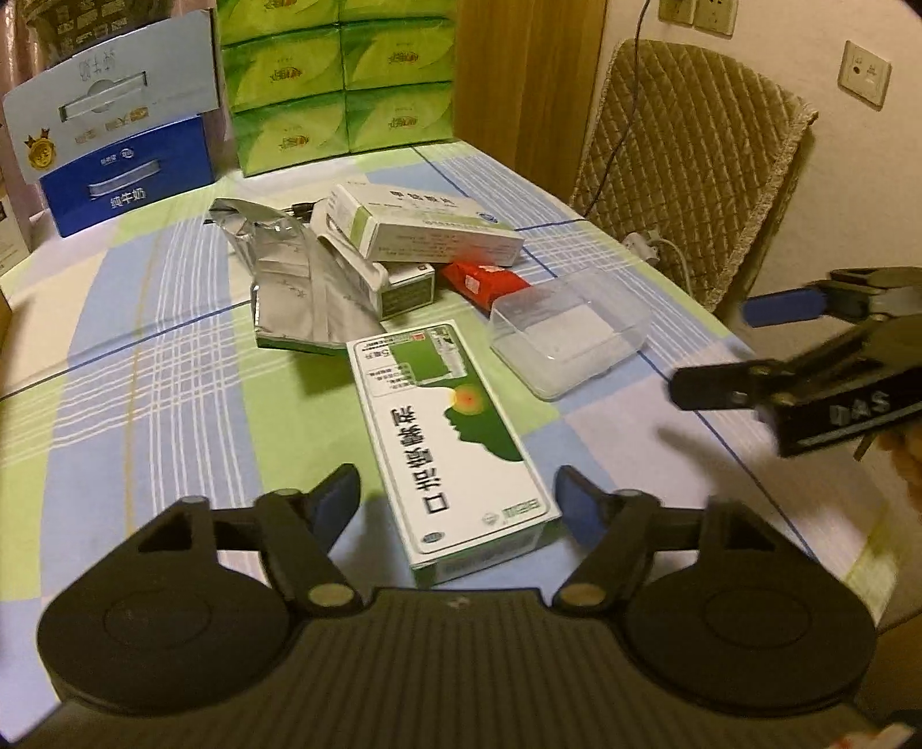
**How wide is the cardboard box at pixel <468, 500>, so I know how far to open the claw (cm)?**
That'd be about 5.3 cm.

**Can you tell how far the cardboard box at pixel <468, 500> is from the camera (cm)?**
Its depth is about 14.6 cm.

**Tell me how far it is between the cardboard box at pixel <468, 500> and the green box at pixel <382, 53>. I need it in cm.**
I'd say 46.7 cm.

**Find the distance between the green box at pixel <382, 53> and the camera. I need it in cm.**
Around 37.8 cm.

